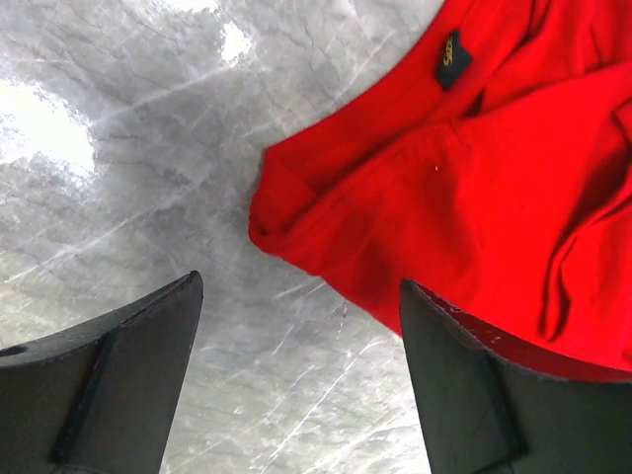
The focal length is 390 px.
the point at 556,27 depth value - 0.152m
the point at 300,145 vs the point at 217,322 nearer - the point at 300,145
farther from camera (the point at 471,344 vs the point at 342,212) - the point at 342,212
